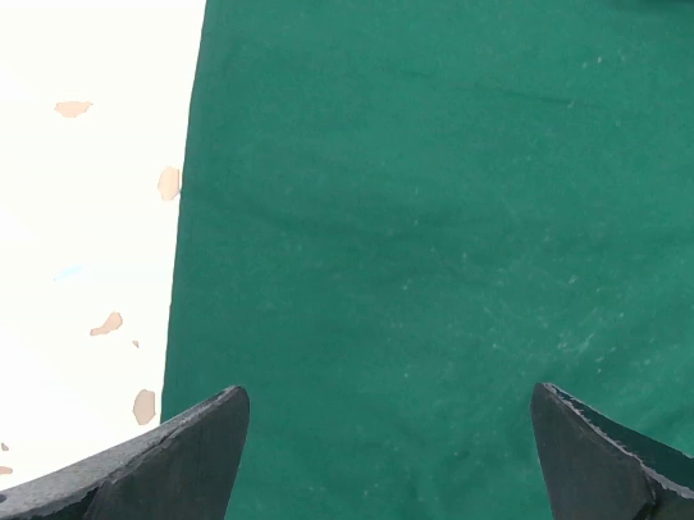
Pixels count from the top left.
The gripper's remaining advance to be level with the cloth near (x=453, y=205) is 14.3 cm.
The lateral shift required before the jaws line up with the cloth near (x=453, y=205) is 2.9 cm right.
